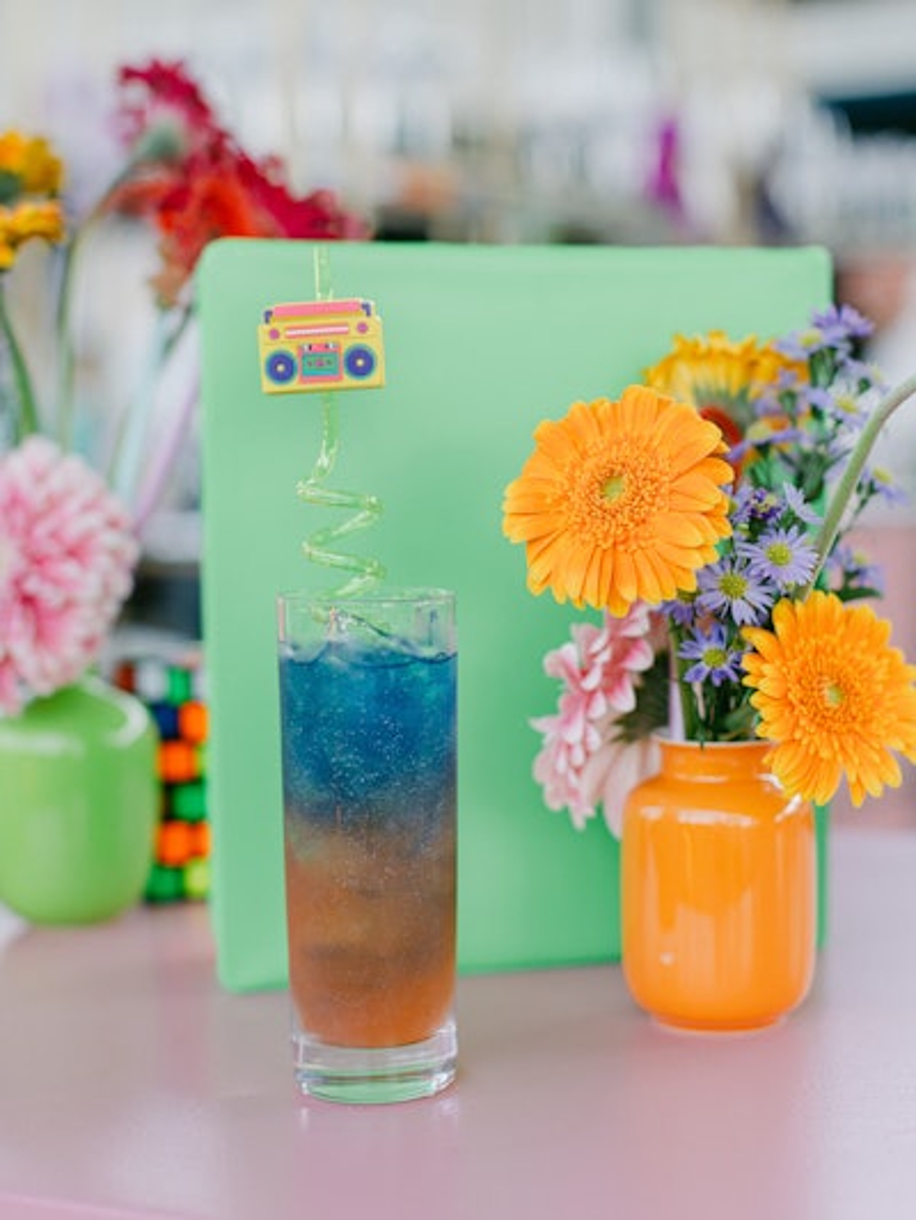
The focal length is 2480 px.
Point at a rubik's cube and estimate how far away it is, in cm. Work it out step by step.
Position in the image: (177, 772)
Endpoints: (168, 660), (186, 898)
Apparent span = sqrt((186 - 168)^2 + (898 - 660)^2) = 239 px
Physical span ≈ 9.6 cm
Depth = focal length * physical span / apparent span = 2480 * 9.6 / 239 = 99.6 cm
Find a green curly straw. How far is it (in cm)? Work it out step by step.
Position in the image: (337, 497)
Endpoints: (319, 246), (346, 593)
Apparent span = sqrt((346 - 319)^2 + (593 - 246)^2) = 348 px
Physical span ≈ 11.4 cm
Depth = focal length * physical span / apparent span = 2480 * 11.4 / 348 = 81.2 cm
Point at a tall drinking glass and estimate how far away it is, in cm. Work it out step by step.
Position in the image: (372, 838)
Endpoints: (367, 596), (376, 1099)
Apparent span = sqrt((376 - 367)^2 + (1099 - 596)^2) = 503 px
Physical span ≈ 15.5 cm
Depth = focal length * physical span / apparent span = 2480 * 15.5 / 503 = 76.4 cm
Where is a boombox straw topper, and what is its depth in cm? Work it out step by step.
Position in the image: (321, 346)
Endpoints: (262, 351), (381, 342)
Apparent span = sqrt((381 - 262)^2 + (351 - 342)^2) = 119 px
Physical span ≈ 3.7 cm
Depth = focal length * physical span / apparent span = 2480 * 3.7 / 119 = 77.1 cm
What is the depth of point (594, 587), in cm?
75.1
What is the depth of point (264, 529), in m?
0.849
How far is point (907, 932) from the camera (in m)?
0.934
